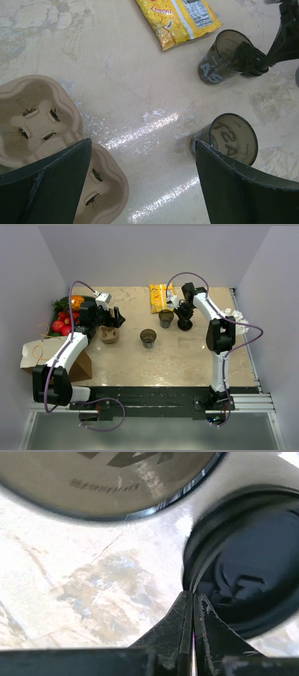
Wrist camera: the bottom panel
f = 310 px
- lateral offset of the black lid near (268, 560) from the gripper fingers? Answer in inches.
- 1.8 in to the right to line up with the black lid near (268, 560).
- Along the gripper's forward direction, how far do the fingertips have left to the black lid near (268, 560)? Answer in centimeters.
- It's 4.0 cm.
